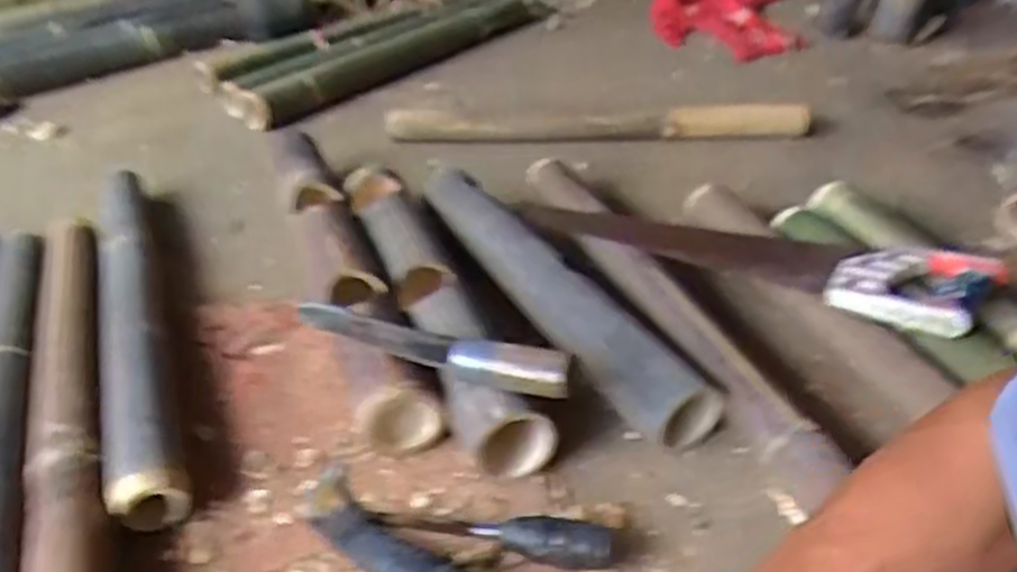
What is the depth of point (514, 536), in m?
0.67
